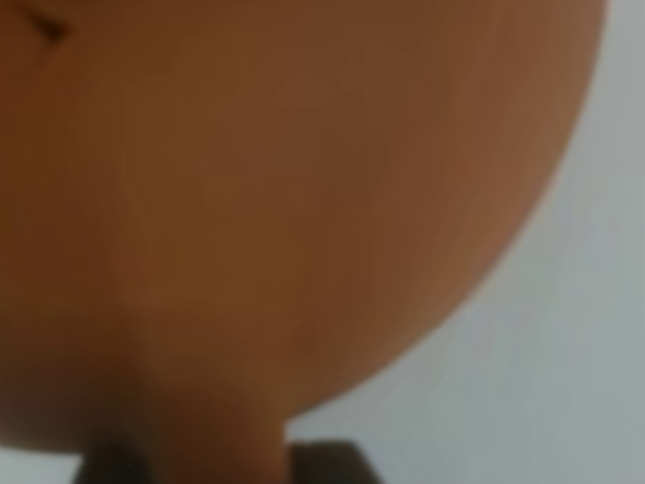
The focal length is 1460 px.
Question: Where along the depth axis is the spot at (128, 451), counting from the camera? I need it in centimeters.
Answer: 11.3

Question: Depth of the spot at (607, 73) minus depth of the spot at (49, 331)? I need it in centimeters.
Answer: 33.6

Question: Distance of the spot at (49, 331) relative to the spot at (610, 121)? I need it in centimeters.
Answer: 35.8

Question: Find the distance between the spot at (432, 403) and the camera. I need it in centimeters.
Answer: 48.5

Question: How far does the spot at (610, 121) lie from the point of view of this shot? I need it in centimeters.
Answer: 45.8

